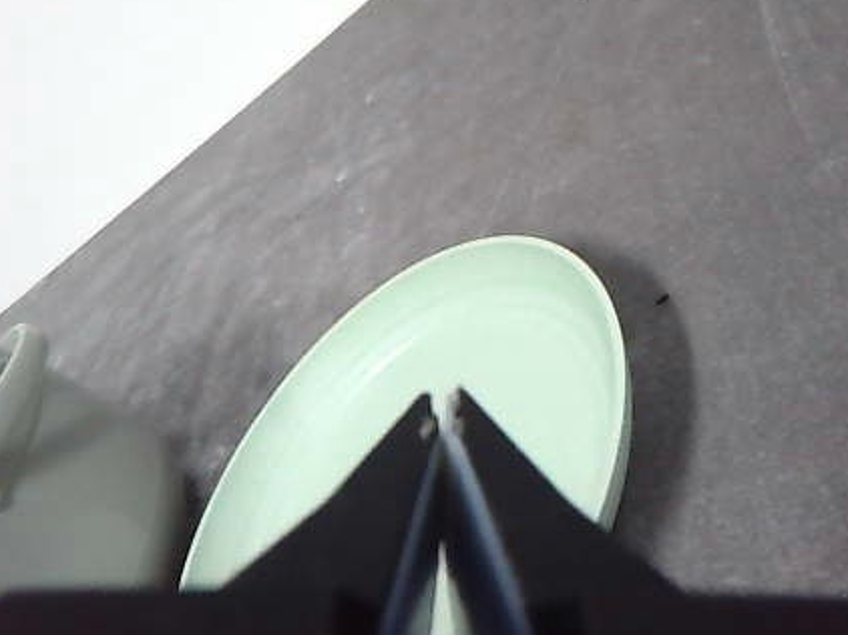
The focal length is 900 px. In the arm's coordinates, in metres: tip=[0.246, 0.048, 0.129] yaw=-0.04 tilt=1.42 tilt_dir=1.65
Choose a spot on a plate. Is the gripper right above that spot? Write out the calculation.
Plate: at (529, 322)
Going straight down, the gripper lands: below the image
Gap right in the image: about -0.041 m
Gap up in the image: about 0.161 m
Image right, in the arm's axes = (cos(yaw), sin(yaw)) = (cos(-0.04), sin(-0.04)) = (0.999, -0.040)
Image up, in the arm's axes = (-sin(yaw), cos(yaw)) = (0.040, 0.999)
Move = gap right * image right + gap up * image up = -0.041 * (0.999, -0.040) + 0.161 * (0.040, 0.999) = (-0.035, 0.162) m
Target = tip + move = (0.246, 0.048) + (-0.035, 0.162) = (0.211, 0.210) m
Length of the move = sqrt((-0.035)^2 + 0.162^2) = 0.166 m
Lined up (within 0.02 m)? 0.166 >= 0.02, so no
